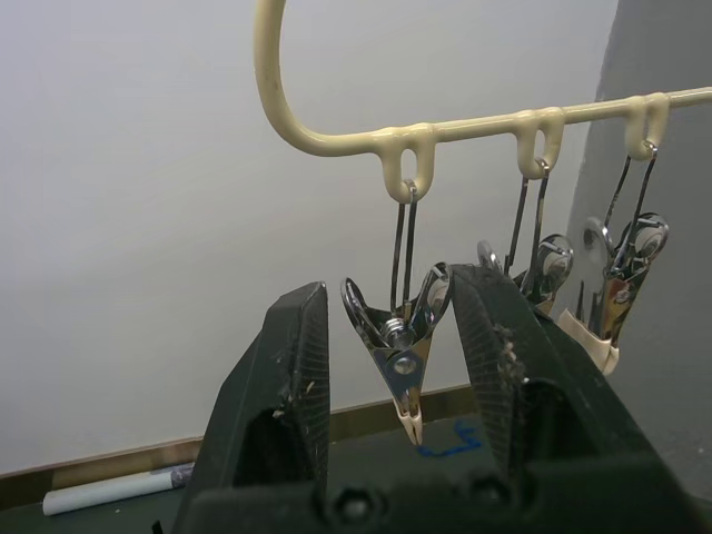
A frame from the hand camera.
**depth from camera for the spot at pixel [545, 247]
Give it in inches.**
6.5in

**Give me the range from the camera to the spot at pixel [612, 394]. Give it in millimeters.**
66mm

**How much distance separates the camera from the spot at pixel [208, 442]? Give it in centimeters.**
6.5cm

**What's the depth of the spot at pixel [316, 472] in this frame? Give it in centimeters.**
7.1cm

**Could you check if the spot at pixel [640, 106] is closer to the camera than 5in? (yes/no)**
No

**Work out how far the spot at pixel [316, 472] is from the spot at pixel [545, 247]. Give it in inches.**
5.1in

